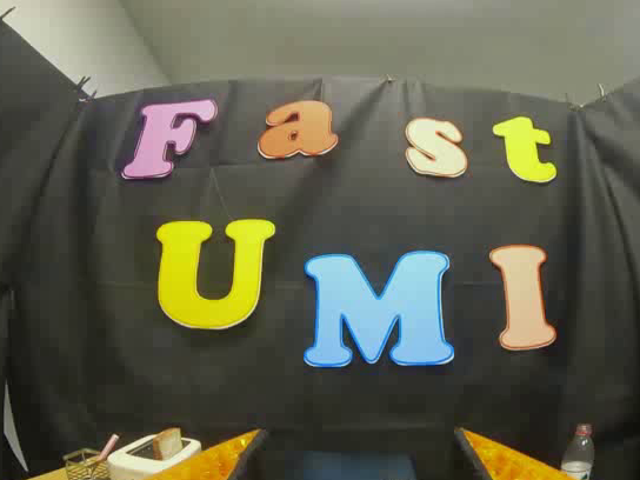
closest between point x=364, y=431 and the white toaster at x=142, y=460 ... the white toaster at x=142, y=460
